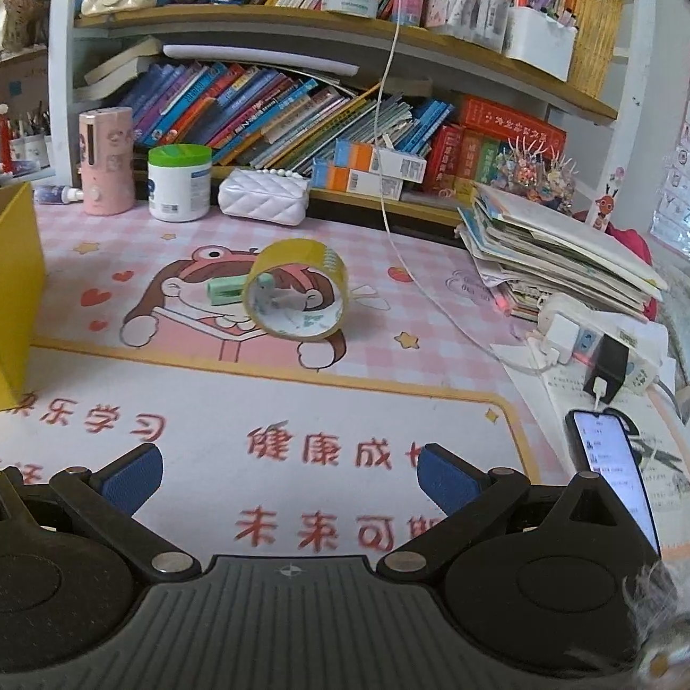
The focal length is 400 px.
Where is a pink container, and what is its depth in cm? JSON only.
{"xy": [106, 162], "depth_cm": 47.7}
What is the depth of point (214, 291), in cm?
36.8
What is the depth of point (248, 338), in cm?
34.8
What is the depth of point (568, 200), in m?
0.544
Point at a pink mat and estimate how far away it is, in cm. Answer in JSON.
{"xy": [217, 414], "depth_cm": 28.0}
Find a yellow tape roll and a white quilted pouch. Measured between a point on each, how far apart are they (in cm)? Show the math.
Yellow tape roll: at (297, 290), depth ≈ 41.9 cm
White quilted pouch: at (262, 194), depth ≈ 50.5 cm
Offset in the image plane ≈ 15.3 cm
Depth offset = 50.5 − 41.9 = 8.6 cm
Distance = √(offset in the image plane² + depth offset²) = √(15.3² + 8.6²) = 17.6 cm
